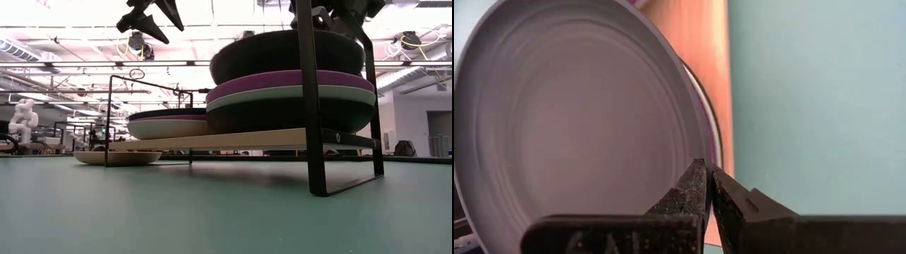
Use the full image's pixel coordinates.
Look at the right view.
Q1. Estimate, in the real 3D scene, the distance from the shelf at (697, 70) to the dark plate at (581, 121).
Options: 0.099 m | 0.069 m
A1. 0.099 m

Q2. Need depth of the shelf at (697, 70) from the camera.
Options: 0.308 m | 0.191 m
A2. 0.191 m

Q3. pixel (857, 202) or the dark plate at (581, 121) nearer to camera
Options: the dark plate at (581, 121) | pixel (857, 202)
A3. the dark plate at (581, 121)

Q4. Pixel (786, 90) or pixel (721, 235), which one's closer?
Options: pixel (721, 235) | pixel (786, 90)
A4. pixel (721, 235)

